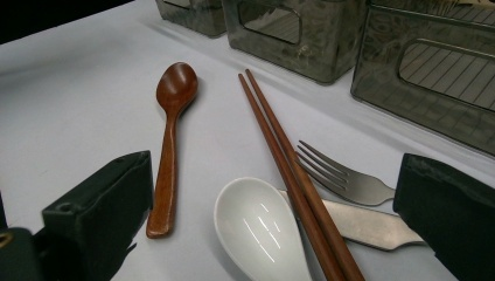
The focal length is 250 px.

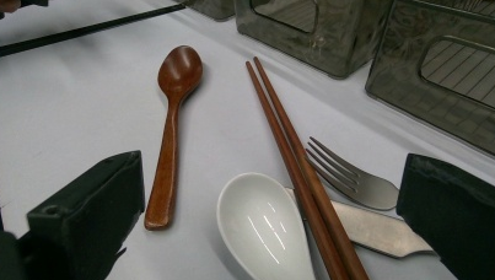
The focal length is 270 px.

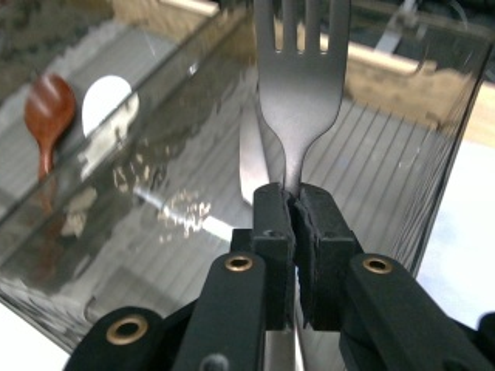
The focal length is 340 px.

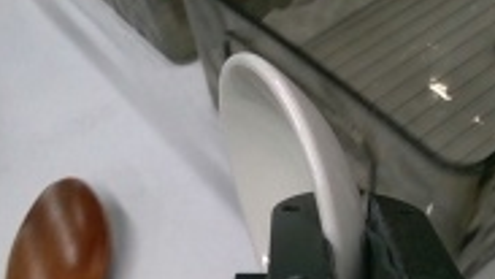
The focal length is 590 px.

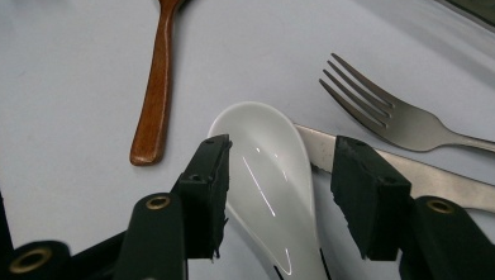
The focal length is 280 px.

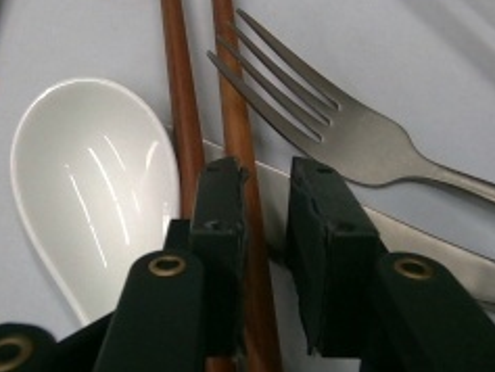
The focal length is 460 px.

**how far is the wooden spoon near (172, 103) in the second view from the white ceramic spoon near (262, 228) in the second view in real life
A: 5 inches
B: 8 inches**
A

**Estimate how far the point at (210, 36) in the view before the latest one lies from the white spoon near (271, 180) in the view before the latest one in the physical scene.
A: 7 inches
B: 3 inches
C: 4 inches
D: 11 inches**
C

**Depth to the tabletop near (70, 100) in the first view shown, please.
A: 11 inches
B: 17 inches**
A

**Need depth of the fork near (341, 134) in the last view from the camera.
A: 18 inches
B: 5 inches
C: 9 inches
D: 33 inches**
B

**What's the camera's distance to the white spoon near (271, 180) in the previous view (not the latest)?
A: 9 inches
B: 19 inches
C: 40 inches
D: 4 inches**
D

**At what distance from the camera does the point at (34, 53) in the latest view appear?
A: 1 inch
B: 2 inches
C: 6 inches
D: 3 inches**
C

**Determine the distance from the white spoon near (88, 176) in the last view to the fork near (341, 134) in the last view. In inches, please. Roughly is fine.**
3 inches

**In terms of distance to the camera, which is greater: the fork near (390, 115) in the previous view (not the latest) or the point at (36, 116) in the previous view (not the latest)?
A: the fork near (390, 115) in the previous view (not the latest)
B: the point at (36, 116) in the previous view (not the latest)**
B

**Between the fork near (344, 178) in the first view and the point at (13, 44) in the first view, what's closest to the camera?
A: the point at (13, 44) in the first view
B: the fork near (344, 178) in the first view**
B

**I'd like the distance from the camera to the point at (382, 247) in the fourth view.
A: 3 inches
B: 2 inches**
A

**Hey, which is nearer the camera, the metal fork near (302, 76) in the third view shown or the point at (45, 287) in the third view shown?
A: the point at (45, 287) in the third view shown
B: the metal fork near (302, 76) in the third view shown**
B

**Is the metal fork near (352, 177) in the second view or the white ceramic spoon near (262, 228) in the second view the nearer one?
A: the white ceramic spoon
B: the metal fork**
A

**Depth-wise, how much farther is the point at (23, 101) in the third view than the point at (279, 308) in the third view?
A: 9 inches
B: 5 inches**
A

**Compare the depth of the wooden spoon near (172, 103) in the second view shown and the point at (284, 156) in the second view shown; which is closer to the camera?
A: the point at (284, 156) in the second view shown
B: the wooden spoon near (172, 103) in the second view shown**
A

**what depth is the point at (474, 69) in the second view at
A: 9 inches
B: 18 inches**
A

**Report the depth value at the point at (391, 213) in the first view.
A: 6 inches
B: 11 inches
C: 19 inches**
A

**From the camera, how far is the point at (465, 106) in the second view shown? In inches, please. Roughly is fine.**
7 inches

